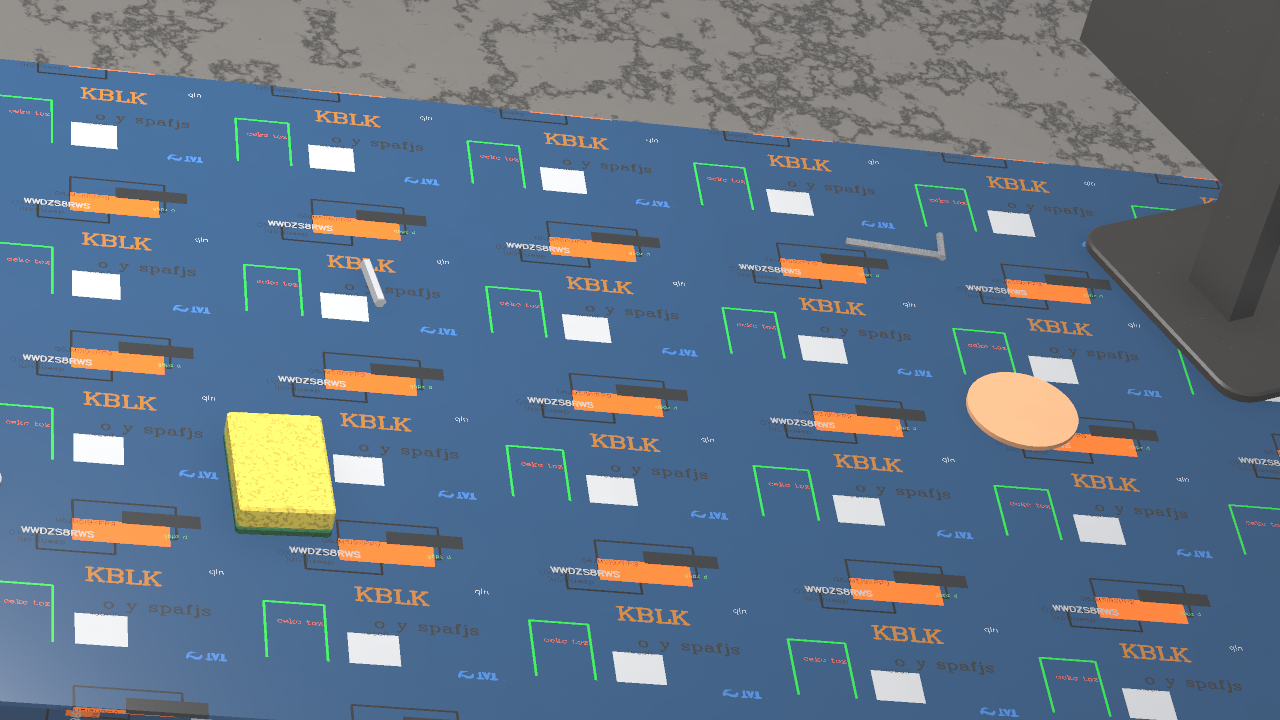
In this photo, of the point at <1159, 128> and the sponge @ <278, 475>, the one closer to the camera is the sponge @ <278, 475>.
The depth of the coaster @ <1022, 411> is 315 centimetres.
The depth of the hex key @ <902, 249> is 328 centimetres.
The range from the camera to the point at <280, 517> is 287 centimetres.
